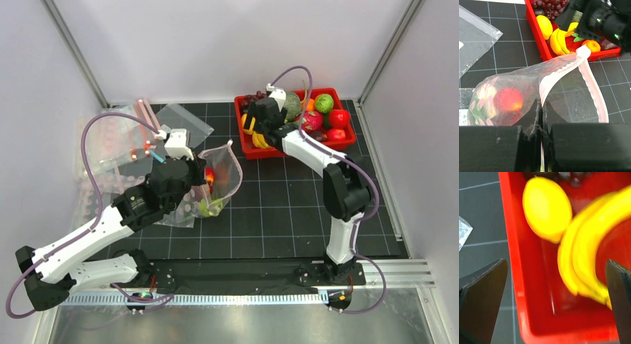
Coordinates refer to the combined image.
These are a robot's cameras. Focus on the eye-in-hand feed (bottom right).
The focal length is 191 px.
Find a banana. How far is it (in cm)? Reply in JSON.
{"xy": [597, 238], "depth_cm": 21.5}
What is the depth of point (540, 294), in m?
0.25
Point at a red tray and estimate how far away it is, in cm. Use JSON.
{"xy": [507, 223], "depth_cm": 23.2}
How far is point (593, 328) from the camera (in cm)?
19.5
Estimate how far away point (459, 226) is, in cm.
33.5
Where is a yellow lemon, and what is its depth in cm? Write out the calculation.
Location: (546, 209)
Endpoints: (522, 197), (571, 221)
Size in pixels = √((571 - 522)² + (221 - 197)²) = 55 px
True size ≈ 7.0 cm
Distance = focal length · true size / size in pixels = 191 · 7.0 / 55 = 24.3 cm
